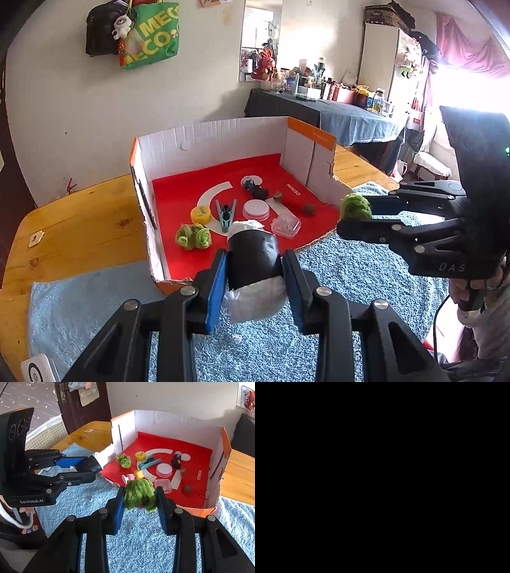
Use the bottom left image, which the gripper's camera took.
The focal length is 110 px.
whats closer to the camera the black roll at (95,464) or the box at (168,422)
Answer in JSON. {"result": "black roll"}
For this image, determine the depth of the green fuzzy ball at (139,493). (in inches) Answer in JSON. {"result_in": 3.8}
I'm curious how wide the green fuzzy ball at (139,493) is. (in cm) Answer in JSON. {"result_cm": 3.0}
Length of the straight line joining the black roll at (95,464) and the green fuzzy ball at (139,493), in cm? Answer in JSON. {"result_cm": 8.3}
